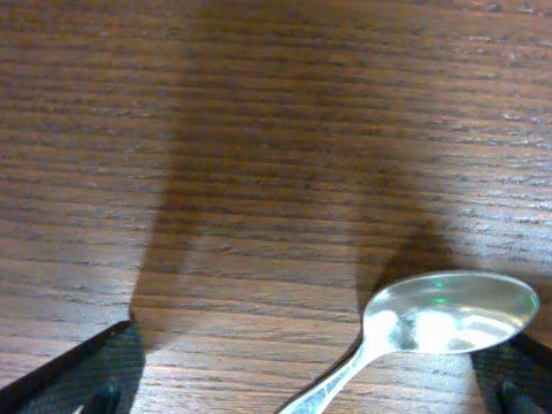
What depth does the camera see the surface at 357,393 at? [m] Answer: around 0.103 metres
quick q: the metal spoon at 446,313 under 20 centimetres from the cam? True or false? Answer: true
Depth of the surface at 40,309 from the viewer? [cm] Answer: around 10.2 centimetres
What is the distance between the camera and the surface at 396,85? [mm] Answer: around 74 millimetres
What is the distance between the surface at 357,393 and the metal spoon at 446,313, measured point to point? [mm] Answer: around 40 millimetres
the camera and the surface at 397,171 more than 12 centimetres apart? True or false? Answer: false
